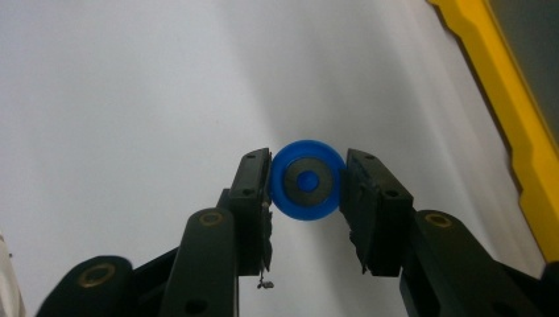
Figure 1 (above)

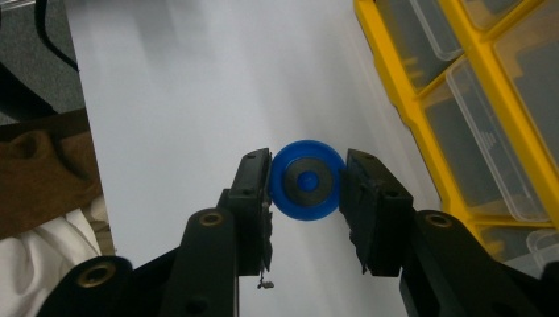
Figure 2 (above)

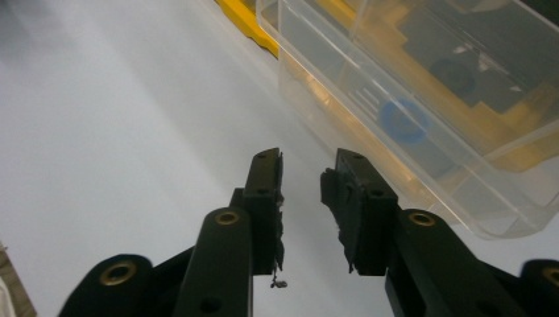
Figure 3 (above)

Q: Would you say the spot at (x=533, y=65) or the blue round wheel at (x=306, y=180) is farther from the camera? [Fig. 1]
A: the spot at (x=533, y=65)
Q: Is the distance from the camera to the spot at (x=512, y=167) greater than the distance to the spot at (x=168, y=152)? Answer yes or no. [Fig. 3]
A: no
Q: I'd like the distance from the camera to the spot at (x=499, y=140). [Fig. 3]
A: Estimated at 17.2 cm.
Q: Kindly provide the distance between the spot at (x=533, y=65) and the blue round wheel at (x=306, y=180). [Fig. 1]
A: approx 15.3 cm
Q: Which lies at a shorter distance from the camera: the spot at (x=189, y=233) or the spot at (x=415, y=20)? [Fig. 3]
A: The spot at (x=415, y=20) is closer to the camera.
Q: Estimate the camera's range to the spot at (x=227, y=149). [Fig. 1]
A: Around 18.5 cm.
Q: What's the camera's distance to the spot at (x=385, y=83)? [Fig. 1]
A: Approximately 18.6 cm.
